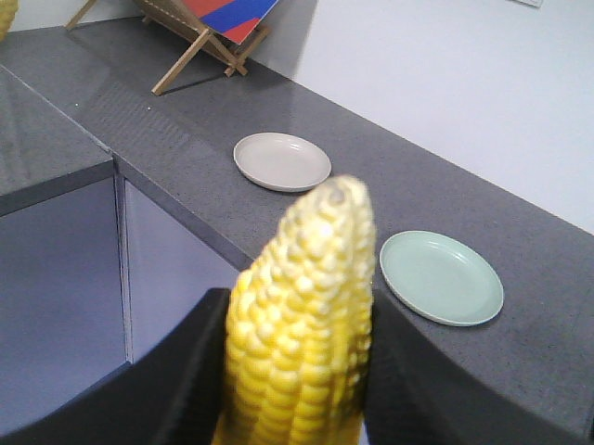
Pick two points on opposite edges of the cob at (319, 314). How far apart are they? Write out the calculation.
Real size ≈ 3.3 cm
Edge pixels: (229, 305), (370, 319)
Apparent size = √((370 - 229)² + (319 - 305)²) = 142 px
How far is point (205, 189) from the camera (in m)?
0.85
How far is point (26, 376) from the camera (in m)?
1.03
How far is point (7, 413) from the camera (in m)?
1.04
